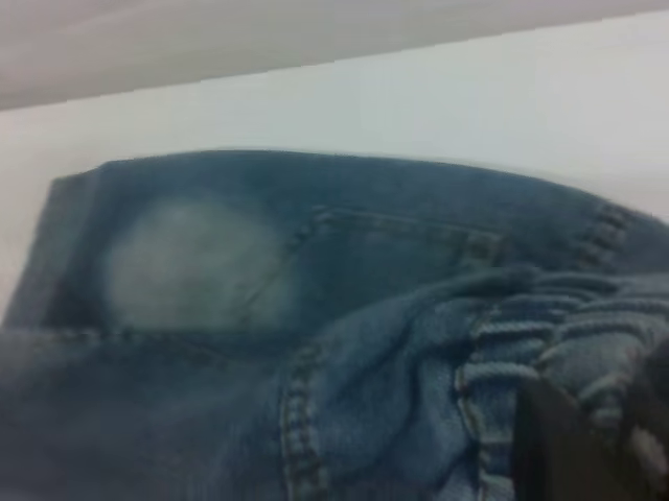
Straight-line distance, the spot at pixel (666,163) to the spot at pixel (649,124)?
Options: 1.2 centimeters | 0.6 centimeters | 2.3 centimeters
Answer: 2.3 centimeters
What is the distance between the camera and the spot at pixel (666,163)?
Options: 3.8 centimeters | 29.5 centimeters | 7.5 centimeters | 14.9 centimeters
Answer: 29.5 centimeters
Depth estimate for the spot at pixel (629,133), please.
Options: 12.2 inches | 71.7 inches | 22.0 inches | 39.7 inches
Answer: 12.2 inches
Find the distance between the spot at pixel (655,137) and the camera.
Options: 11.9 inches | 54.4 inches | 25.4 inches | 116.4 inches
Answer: 11.9 inches
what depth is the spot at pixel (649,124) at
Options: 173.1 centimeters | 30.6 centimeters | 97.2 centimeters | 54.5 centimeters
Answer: 30.6 centimeters
